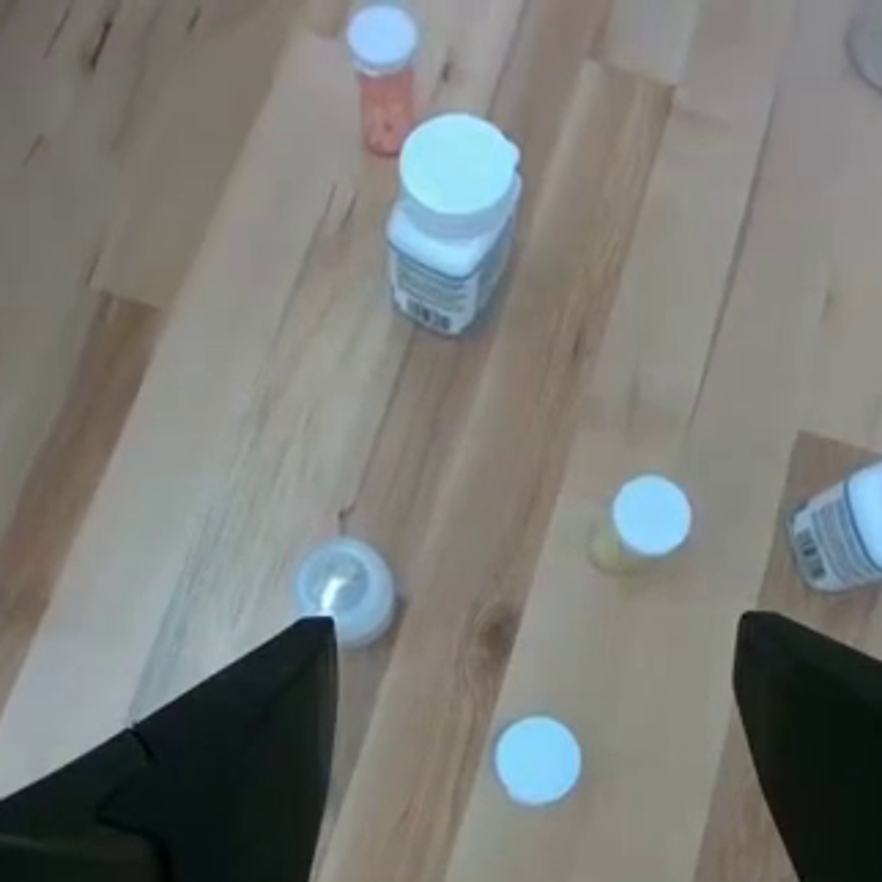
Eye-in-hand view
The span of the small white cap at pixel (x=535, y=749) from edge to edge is 1.0 inches.
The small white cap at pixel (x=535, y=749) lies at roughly 10.8 inches from the camera.
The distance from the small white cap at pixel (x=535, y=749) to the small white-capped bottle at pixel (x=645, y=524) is 3.2 inches.
